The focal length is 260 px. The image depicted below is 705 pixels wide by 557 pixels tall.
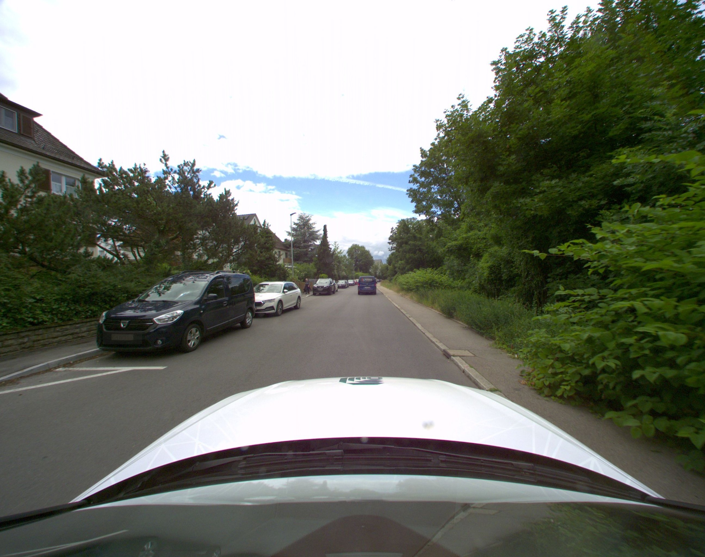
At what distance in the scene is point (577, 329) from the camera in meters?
2.47

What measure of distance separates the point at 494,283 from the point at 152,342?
13.8m

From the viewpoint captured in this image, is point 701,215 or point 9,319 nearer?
point 701,215

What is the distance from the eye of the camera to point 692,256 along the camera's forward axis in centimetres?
147

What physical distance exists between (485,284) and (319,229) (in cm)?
5620

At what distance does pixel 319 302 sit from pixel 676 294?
669 inches

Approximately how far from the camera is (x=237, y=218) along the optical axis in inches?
566

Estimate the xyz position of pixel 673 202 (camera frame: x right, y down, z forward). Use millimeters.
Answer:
(3233, -750, 2698)

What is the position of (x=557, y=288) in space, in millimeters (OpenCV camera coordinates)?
(2071, 124, 2731)

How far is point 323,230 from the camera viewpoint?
69418 millimetres

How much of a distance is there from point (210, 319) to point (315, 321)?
409 cm

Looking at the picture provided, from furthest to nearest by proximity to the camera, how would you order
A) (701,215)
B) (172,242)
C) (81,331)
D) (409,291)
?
(409,291) > (172,242) > (81,331) > (701,215)

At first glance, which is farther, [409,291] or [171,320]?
[409,291]

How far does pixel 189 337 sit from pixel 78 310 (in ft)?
11.2

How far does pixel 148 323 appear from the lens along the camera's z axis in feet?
17.0

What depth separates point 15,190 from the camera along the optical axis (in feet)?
21.1

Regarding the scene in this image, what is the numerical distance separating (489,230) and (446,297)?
719 cm

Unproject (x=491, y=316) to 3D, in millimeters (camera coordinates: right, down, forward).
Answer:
(3256, 937, 6406)

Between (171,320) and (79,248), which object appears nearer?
(171,320)

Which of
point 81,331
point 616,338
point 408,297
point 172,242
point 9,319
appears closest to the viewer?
point 616,338

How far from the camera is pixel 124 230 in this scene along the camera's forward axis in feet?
29.6

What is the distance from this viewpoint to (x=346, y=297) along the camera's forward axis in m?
23.1

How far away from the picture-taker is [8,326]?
5205mm
